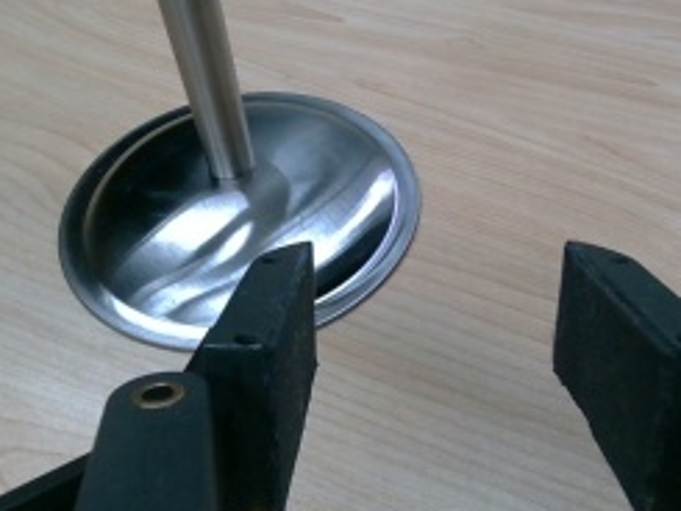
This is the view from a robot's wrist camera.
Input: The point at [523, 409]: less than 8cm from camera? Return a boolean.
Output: false
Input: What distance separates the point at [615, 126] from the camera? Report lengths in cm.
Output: 28cm
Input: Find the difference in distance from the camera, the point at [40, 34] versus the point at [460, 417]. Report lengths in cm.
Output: 17cm
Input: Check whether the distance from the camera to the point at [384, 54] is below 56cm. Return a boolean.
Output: true
